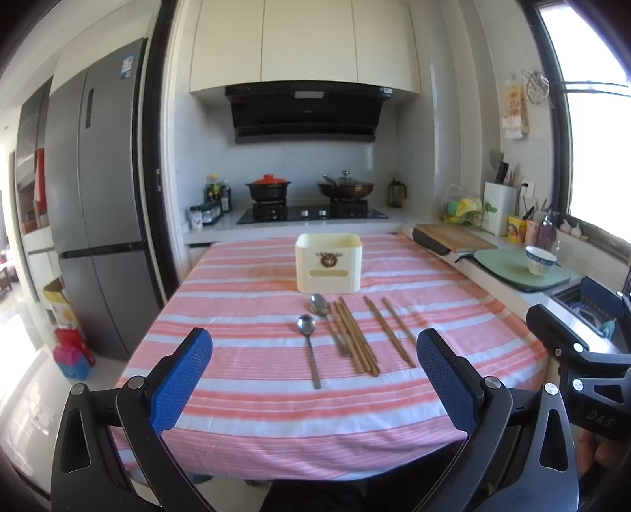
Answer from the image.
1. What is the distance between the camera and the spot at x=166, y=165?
82.0 centimeters
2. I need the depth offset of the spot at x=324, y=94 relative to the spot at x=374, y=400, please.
79.8 centimeters
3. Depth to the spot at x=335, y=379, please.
35.3 centimeters
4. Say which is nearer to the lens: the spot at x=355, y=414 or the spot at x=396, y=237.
The spot at x=355, y=414
